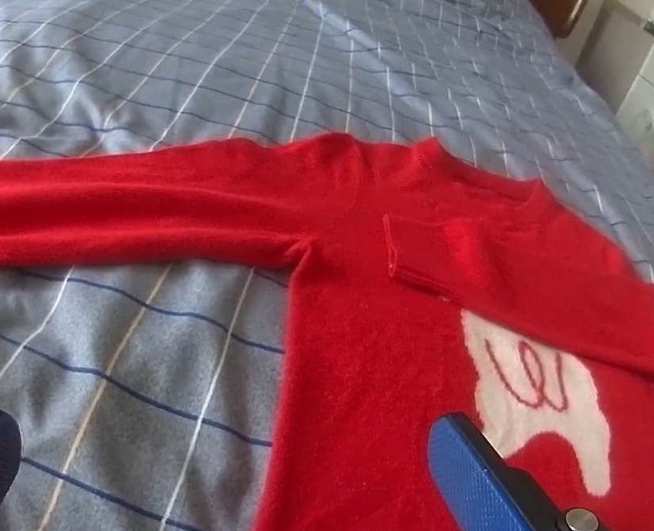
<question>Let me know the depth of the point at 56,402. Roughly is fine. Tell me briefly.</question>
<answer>19 centimeters.</answer>
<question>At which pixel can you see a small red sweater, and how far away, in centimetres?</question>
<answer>385,462, 23 centimeters</answer>
